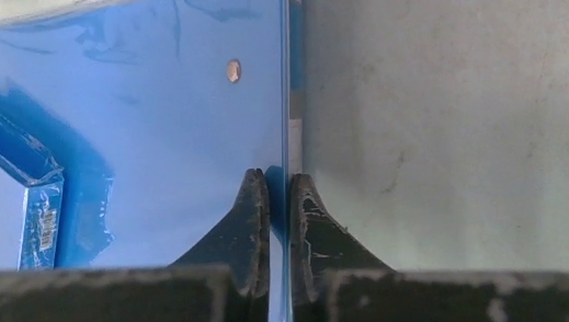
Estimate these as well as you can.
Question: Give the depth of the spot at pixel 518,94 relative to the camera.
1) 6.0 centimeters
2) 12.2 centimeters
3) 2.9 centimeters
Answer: 2)

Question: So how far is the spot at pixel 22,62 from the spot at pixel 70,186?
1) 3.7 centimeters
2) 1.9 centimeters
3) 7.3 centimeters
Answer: 3)

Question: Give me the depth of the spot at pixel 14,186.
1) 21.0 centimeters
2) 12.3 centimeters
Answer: 1)

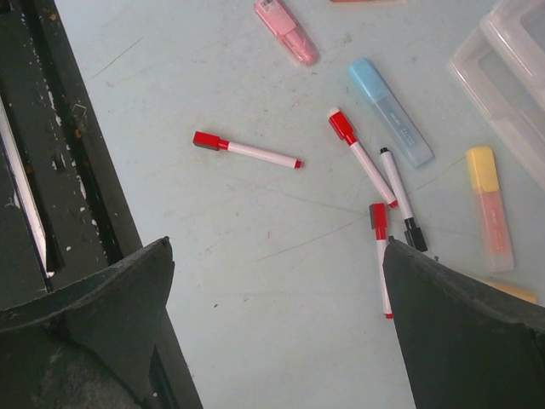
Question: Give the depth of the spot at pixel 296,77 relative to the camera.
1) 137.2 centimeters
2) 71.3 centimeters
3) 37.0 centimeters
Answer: 3)

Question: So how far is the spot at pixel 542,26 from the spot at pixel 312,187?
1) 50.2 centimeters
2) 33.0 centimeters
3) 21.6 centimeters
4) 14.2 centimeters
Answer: 3)

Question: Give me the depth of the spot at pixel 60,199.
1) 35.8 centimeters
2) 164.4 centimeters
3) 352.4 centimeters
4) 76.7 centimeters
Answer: 1)

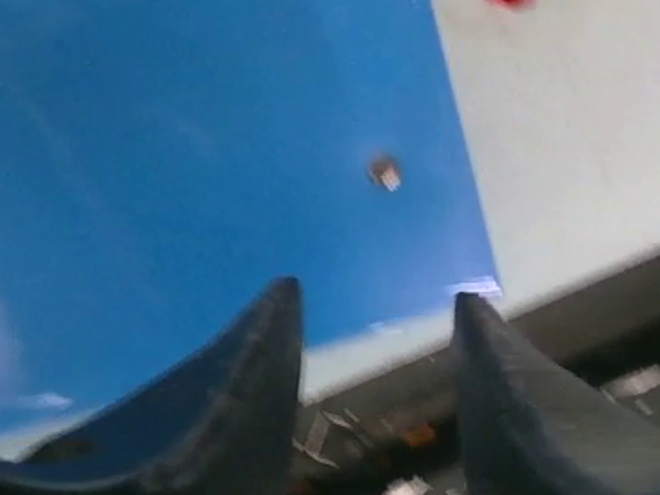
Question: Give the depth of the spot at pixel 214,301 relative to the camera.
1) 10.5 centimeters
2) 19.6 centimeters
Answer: 2)

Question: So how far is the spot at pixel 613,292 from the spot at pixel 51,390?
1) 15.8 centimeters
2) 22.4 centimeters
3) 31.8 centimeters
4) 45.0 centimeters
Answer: 1)

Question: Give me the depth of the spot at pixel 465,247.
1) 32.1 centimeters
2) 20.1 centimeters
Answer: 2)

